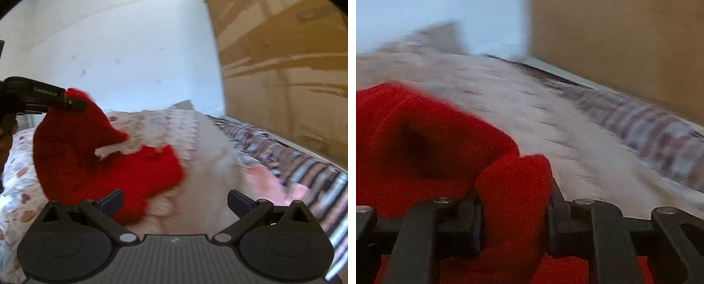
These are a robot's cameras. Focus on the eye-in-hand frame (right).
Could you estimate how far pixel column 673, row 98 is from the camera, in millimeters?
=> about 954 millimeters
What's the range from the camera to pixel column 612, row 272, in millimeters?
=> about 73 millimeters
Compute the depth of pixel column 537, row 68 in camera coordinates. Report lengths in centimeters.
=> about 143.6 centimeters
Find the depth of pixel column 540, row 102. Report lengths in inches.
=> about 26.4 inches
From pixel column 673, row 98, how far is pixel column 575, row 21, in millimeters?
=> about 481 millimeters
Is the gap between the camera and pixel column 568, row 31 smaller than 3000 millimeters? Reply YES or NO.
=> YES
